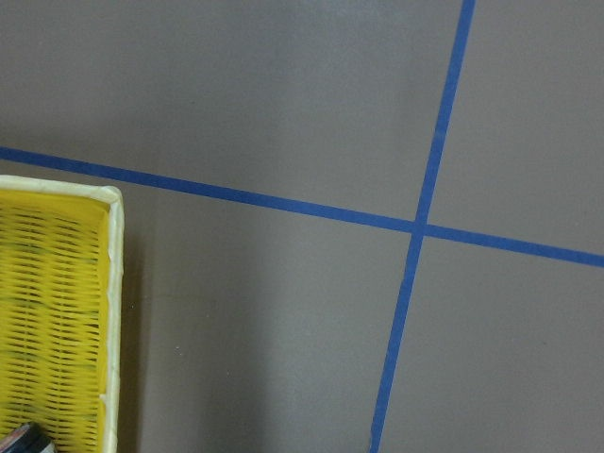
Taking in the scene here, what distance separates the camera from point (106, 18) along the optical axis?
34.6cm

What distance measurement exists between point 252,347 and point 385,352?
0.113 m

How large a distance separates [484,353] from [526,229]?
111 mm

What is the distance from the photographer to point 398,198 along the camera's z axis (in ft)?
1.183

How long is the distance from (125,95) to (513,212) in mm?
332

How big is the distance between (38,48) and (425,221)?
0.343m

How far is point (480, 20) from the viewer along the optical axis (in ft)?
1.143

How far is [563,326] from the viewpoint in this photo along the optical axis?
1.219 ft

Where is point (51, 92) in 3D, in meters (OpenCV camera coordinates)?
(-0.203, -0.107, 0.350)

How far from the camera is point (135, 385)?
14.57 inches

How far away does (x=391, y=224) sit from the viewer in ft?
1.189

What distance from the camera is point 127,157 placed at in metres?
0.355

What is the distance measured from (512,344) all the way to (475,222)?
11.2cm

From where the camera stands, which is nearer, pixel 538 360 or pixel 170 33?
pixel 170 33

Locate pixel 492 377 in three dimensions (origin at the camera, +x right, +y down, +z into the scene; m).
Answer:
(0.164, 0.132, 0.375)

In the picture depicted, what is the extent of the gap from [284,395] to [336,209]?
166 mm

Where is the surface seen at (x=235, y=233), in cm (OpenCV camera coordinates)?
(-5.5, 0.7, 36.1)

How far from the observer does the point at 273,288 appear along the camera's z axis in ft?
1.199

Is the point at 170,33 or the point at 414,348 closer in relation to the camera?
the point at 170,33

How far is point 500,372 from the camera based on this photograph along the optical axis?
1.229 ft

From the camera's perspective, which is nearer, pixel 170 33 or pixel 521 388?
pixel 170 33
